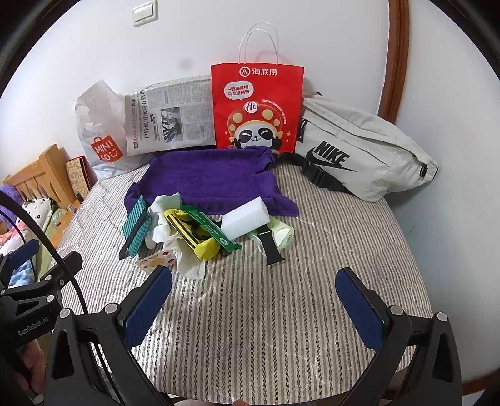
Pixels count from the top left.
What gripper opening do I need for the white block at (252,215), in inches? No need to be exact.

I'd estimate 2 inches.

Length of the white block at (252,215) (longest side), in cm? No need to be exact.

9 centimetres or so.

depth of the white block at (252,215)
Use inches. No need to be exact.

The white block at (252,215) sits about 12 inches away.

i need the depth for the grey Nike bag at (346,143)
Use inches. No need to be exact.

Around 16 inches.

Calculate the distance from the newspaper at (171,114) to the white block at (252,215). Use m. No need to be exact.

Best guess: 0.38 metres.

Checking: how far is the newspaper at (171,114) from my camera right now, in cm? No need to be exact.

About 45 centimetres from the camera.

